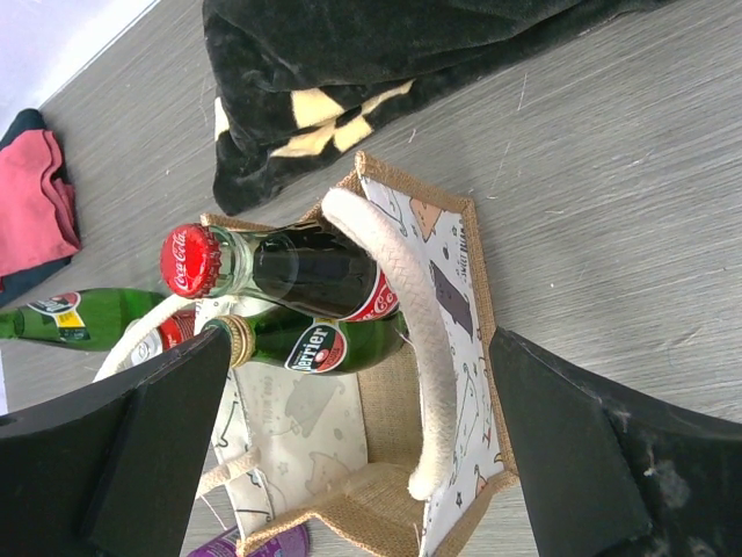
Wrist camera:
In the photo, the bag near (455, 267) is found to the right of the gripper.
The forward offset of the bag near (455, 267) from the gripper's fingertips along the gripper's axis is 12.8 centimeters.
